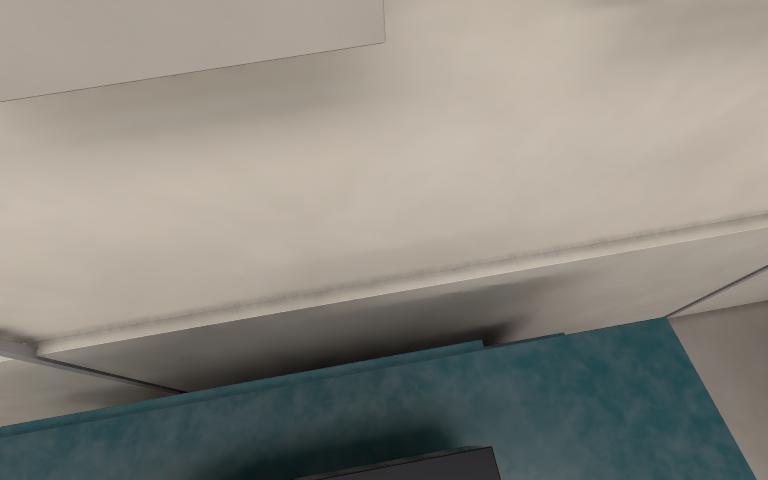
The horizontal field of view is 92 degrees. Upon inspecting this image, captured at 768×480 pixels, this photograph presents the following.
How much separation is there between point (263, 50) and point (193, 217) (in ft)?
1.40

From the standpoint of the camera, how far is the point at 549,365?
0.78 m

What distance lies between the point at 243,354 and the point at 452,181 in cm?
99.8

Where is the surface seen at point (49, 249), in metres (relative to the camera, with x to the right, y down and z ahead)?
(-0.594, 0.017, 0.656)

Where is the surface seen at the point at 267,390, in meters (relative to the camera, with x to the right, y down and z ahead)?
(-0.248, 0.320, 0.785)

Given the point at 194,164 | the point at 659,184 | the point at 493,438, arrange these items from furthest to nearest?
the point at 659,184, the point at 493,438, the point at 194,164

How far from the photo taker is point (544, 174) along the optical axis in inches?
27.78

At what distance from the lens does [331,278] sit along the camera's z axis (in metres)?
0.95

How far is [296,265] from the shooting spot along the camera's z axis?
2.826 feet

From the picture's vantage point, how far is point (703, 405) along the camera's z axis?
2.384 ft

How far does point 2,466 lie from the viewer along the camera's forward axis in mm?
743

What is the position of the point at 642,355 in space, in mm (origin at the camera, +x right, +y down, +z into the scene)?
(544, 243, 778)

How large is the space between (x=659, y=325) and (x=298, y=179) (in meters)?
0.82

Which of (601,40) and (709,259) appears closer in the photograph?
(601,40)

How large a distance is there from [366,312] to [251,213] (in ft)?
1.81

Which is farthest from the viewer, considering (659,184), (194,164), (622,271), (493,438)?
(622,271)

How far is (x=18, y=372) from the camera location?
3.497 feet

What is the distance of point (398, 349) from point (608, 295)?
0.85 m

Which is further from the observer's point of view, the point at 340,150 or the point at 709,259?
the point at 709,259

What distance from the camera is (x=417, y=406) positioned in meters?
0.75

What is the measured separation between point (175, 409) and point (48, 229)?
42.6 centimetres

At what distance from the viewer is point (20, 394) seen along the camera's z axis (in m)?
1.26

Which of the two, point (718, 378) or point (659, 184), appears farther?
point (718, 378)
